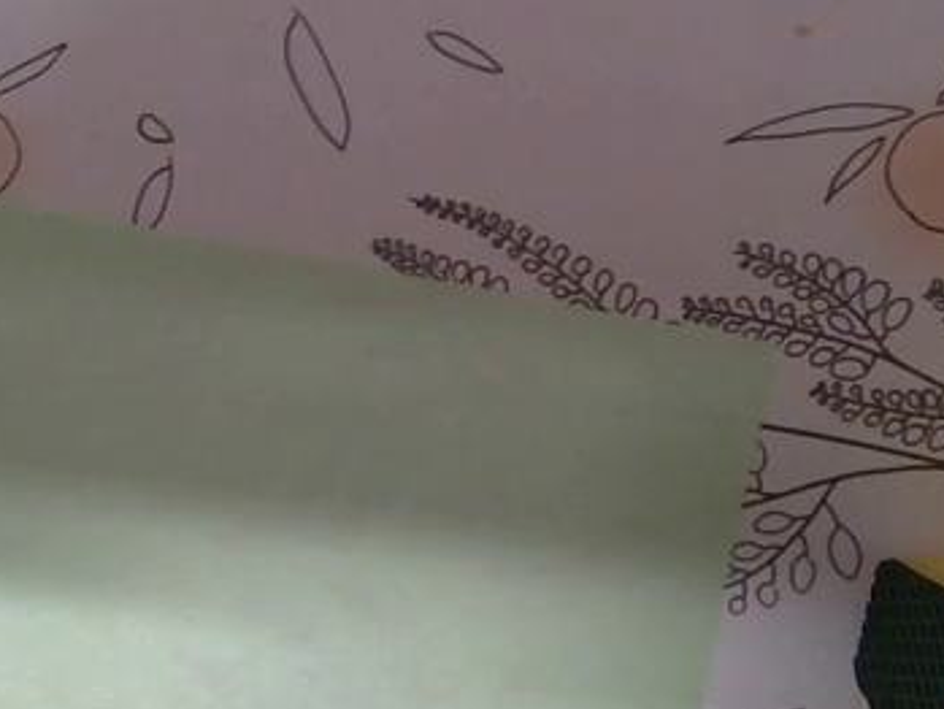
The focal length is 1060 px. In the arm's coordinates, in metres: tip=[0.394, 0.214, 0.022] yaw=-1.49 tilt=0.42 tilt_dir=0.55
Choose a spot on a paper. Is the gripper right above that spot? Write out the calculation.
Paper: at (223, 591)
Spot straight below the gripper: (368, 574)
Error right in the picture ≈ -0.015 m
Error up in the picture ≈ -0.003 m
Picture right, in the arm's axes = (cos(yaw), sin(yaw)) = (cos(-1.49), sin(-1.49)) = (0.081, -0.997)
Picture up, in the arm's axes = (-sin(yaw), cos(yaw)) = (0.997, 0.081)
Move = error right * picture right + error up * picture up = -0.015 * (0.081, -0.997) + (-0.003) * (0.997, 0.081) = (-0.004, 0.015) m
Target = tip + move = (0.394, 0.214) + (-0.004, 0.015) = (0.390, 0.229) m
Distance to move = sqrt((-0.004)^2 + 0.015^2) = 0.016 m
Lined up (within 0.02 m)? 0.016 < 0.02, so yes
